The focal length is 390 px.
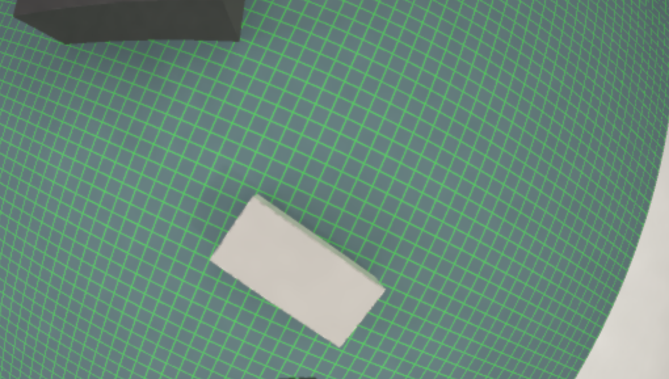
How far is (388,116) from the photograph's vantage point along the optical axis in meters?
0.215

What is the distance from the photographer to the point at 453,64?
21.8 centimetres

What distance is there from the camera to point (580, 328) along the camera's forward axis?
0.235 metres

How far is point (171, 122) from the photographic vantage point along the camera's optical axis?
202 millimetres

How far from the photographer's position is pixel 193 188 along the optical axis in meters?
0.204

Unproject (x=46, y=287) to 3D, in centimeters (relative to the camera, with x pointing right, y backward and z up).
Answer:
(-18.5, -19.4, -6.2)

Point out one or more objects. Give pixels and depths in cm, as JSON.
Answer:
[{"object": "block", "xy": [297, 270], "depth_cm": 18.3}]

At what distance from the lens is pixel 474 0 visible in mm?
219

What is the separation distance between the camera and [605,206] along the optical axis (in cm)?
23.4

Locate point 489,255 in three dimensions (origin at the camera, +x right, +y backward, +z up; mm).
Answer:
(97, -224, -38)

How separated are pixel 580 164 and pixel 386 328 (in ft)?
0.562

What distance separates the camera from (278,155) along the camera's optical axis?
0.209 metres
